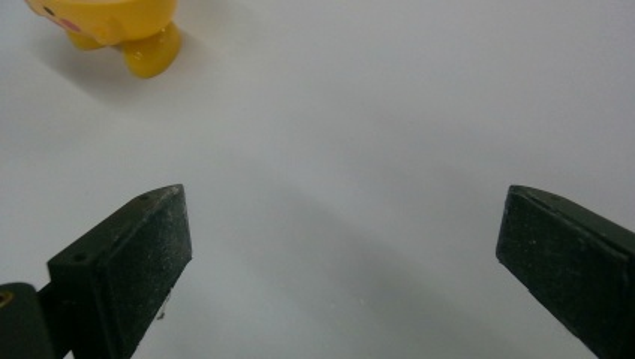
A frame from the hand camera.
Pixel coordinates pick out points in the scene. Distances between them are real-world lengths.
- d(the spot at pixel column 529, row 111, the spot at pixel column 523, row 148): 0.026 m
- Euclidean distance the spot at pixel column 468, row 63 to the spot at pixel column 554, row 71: 0.048 m
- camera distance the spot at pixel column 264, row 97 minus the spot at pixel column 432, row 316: 0.068 m
